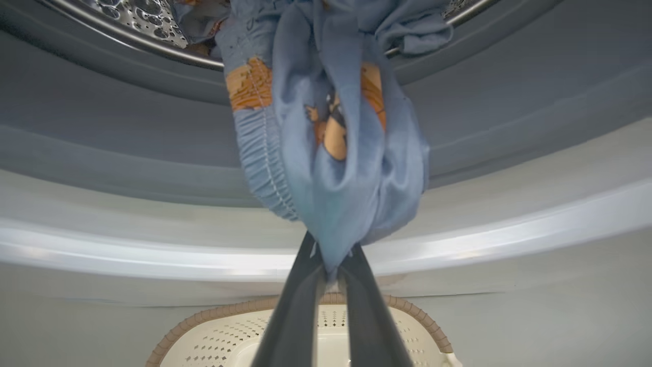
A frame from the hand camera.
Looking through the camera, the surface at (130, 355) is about twenty-nine centimetres away.
